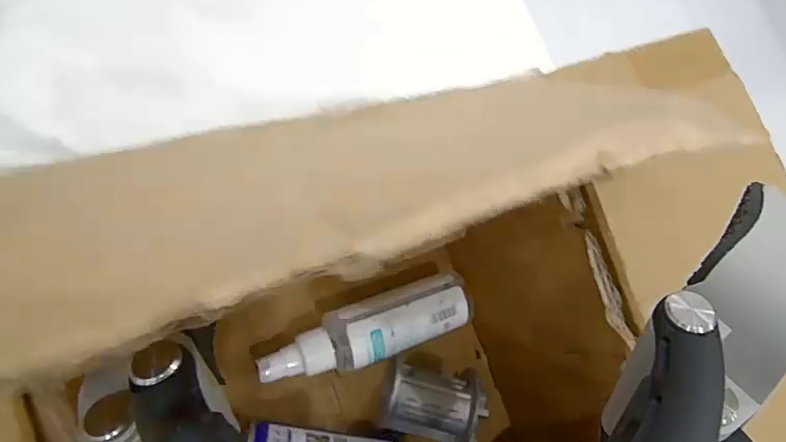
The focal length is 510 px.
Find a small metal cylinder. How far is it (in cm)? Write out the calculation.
Position in the image: (434, 406)
Edges: (388, 392), (484, 421)
Apparent span = sqrt((484 - 388)^2 + (421 - 392)^2) = 100 px
True span: about 6.7 cm
Distance = focal length * true span / apparent span = 510 * 6.7 / 100 = 34.2 cm
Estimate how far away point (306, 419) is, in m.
0.32
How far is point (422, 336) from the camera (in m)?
0.33
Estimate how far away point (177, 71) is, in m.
0.33
